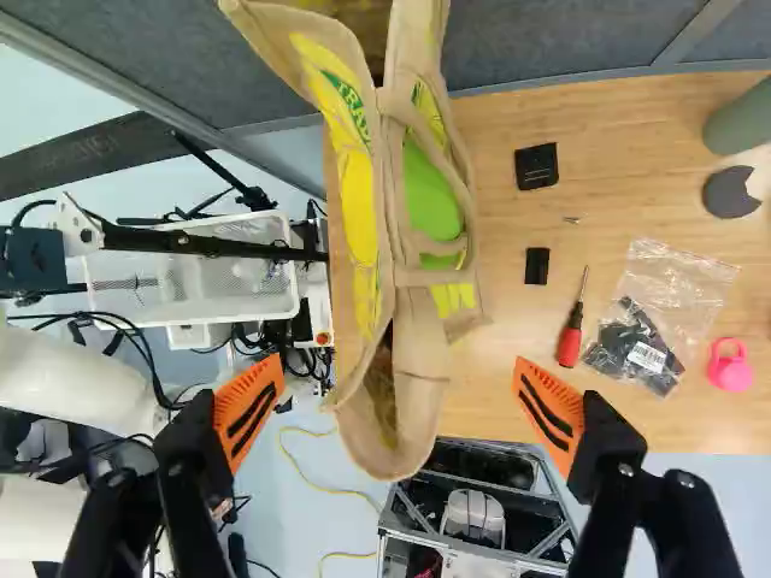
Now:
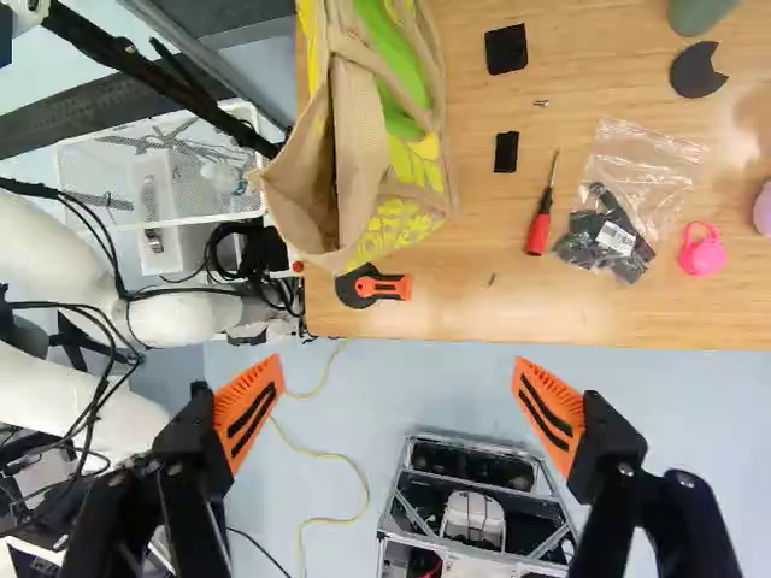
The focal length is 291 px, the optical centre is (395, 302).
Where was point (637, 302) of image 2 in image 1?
[667, 412]
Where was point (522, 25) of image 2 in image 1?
[553, 144]
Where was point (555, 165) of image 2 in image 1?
[586, 280]
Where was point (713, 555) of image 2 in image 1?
on the gripper
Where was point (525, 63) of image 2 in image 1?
[556, 179]
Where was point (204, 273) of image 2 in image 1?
[229, 345]
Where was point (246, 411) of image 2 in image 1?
on the gripper
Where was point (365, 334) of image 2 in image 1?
hidden
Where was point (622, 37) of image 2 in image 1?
[655, 156]
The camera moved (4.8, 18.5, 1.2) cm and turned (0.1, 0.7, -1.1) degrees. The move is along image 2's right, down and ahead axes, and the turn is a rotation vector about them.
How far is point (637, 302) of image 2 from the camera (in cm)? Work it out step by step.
In image 1: (667, 412)
Lens distortion: small
With the camera's turn undone = (667, 412) rotated by (-0.1, -0.7, 1.1) degrees = (658, 416)
Shift in y = 416 - 302 = 114 px
Pixels from centre = 416 - 302 = 114 px
Depth = (focal length × move down - pixels from centre × move ahead) / shift = (291 × 18.5 - 114 × 1.2) / 114 = (5383.5 - 136.8) / 114 = 5246.7 / 114 = 46.0 cm
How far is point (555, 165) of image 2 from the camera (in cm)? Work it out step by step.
In image 1: (586, 280)
Lens distortion: small
With the camera's turn undone = (586, 280) rotated by (-0.1, -0.7, 1.1) degrees = (581, 284)
Shift in y = 284 - 165 = 119 px
Pixels from centre = 284 - 302 = -18 px
Depth = (focal length × move down - pixels from centre × move ahead) / shift = (291 × 18.5 - (-18) × 1.2) / 119 = (5383.5 - (-21.6)) / 119 = 5405.1 / 119 = 45.4 cm
